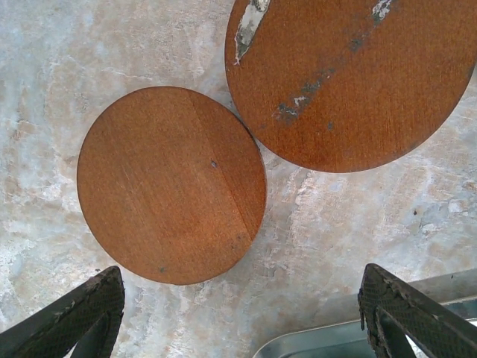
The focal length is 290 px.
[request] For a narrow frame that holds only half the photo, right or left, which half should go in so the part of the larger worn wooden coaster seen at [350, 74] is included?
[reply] Right.
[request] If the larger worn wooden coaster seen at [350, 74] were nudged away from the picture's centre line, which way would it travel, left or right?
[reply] Right.
